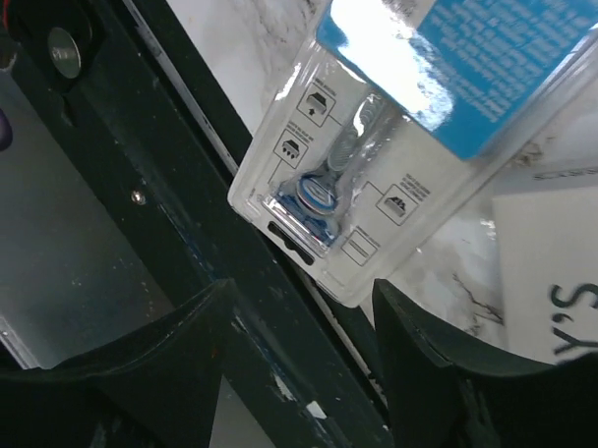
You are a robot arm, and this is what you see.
Which side of the image is free of the white box near column 563, row 215, right or left? Answer: Left
Which thirds line would the blister pack near column 409, row 98 have to cross the centre of the frame to reach: left or right? Answer: Left
